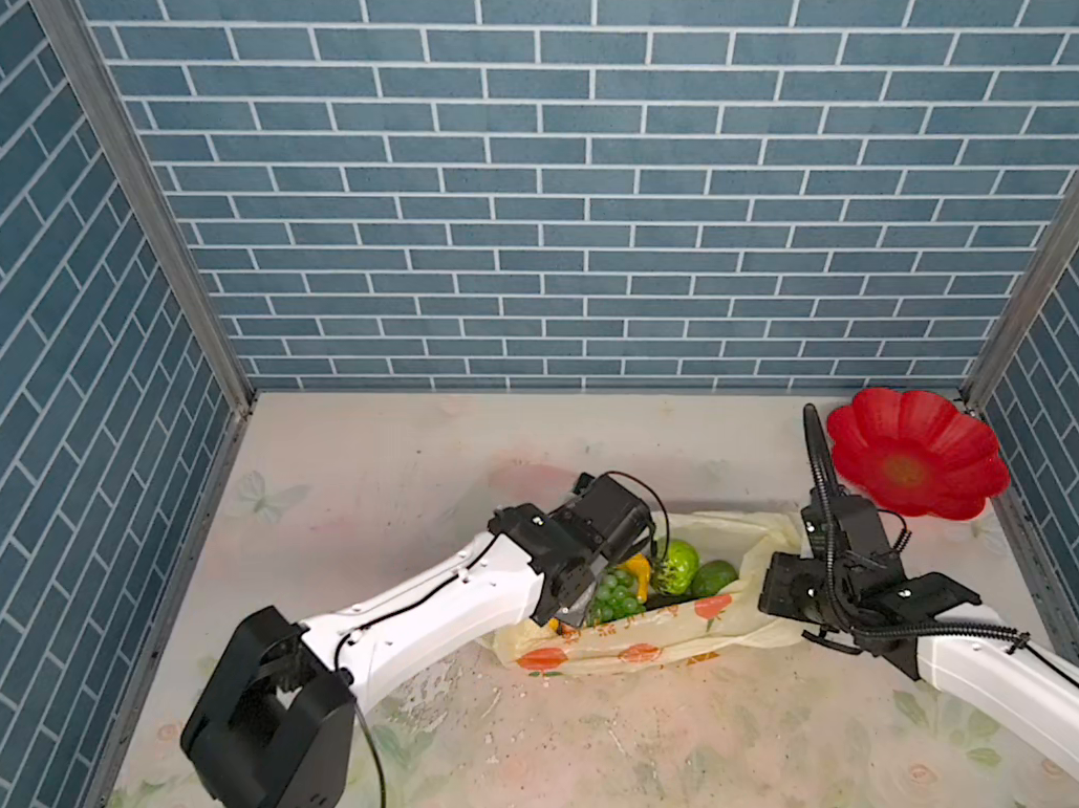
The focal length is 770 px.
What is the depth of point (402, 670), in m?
0.51
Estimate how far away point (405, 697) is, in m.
0.91
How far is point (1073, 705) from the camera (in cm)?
50.0
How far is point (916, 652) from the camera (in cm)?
60.2
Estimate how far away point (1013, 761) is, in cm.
87.1
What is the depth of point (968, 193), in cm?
100.6
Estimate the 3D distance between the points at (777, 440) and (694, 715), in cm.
46.4
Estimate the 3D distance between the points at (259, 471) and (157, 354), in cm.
20.9
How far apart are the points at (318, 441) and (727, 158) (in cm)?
71.1
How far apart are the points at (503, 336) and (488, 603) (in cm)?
70.7
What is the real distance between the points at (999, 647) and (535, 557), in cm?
34.5
